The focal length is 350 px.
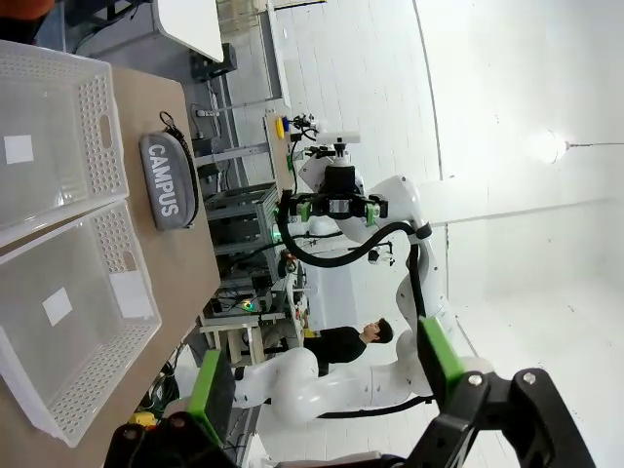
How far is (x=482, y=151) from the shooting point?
3.778 meters

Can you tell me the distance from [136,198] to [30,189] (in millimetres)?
282

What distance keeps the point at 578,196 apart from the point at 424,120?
7.672 ft

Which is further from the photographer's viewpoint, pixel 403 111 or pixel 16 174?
pixel 403 111

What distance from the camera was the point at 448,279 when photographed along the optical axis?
169.87 inches

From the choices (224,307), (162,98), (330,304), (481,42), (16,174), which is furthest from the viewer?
(481,42)

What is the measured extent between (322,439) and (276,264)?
1505 mm

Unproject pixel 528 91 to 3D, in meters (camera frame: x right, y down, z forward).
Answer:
(2.585, -1.768, 3.428)

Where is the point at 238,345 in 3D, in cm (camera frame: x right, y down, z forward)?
(-67.3, 96.4, 306.2)

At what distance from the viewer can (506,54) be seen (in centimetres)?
334.3

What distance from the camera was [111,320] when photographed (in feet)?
1.629

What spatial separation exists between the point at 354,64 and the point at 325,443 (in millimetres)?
3830

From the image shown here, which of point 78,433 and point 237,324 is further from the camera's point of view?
point 237,324

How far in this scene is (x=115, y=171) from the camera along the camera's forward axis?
470 millimetres

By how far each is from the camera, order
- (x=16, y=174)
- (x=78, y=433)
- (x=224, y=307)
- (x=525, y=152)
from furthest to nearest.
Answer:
1. (x=525, y=152)
2. (x=224, y=307)
3. (x=16, y=174)
4. (x=78, y=433)

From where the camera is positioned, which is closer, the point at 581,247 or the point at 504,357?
the point at 504,357

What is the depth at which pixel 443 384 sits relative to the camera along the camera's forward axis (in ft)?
0.336

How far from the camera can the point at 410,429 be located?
2484mm

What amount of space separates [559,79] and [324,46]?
2.936 metres

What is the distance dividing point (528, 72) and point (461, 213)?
6.475ft

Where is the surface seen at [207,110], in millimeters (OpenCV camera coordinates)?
(-1062, -1289, 3299)

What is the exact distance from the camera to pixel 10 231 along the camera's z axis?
27.4 cm

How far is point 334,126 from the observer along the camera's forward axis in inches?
155.08
